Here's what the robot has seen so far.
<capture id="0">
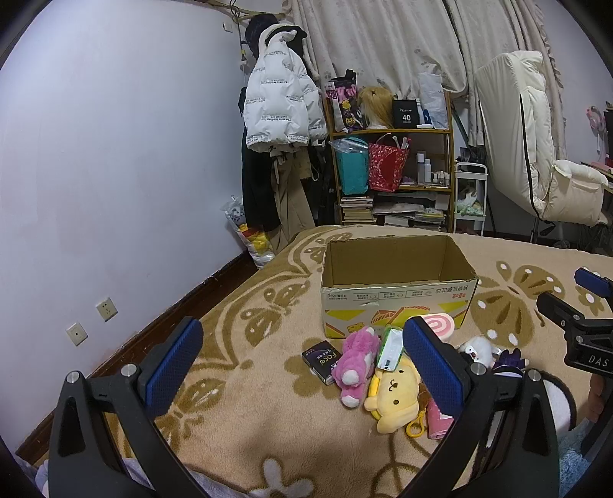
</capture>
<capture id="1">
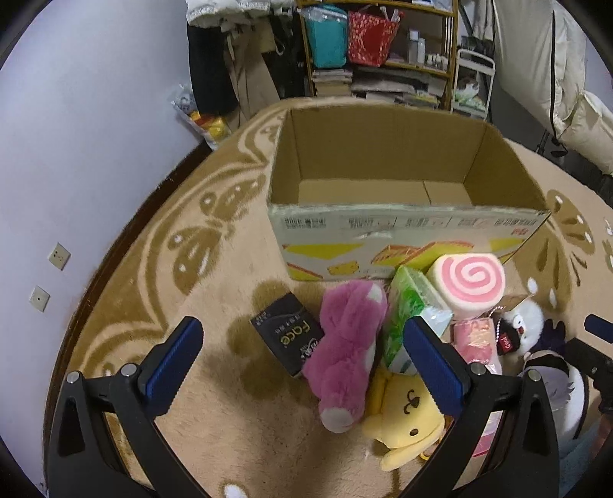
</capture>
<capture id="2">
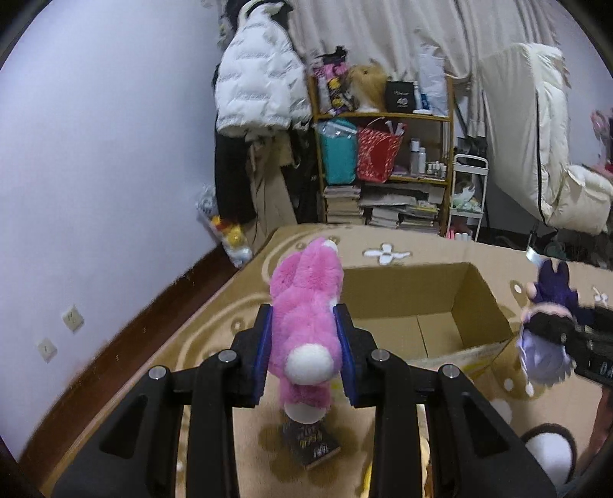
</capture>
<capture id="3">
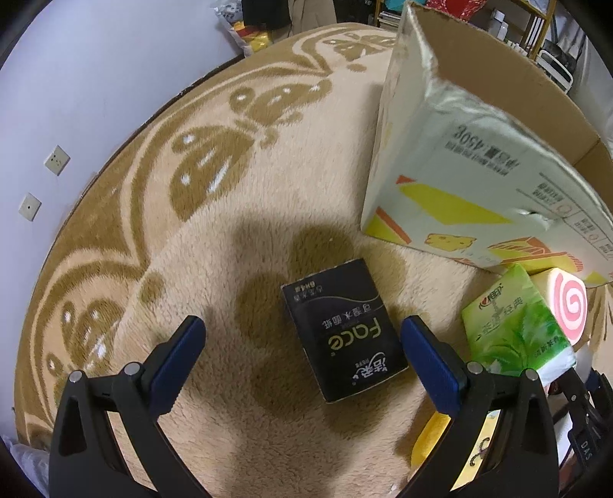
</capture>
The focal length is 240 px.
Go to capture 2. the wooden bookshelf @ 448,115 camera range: 82.9 cm
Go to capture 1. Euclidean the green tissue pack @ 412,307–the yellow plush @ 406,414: 7.9 cm
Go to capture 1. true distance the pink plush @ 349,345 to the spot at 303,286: 10.0 cm
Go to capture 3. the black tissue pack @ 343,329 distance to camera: 10.8 cm
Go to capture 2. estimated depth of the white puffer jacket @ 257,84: 74.4 cm
